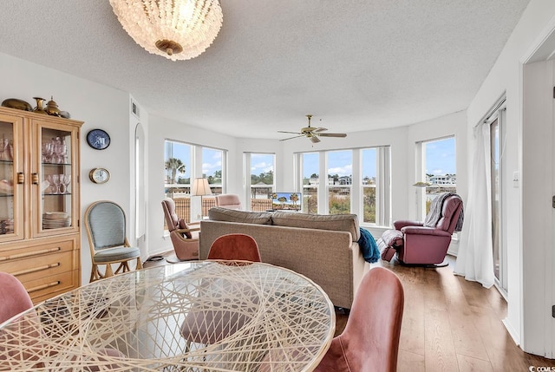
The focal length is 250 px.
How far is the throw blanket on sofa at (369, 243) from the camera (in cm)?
270.1
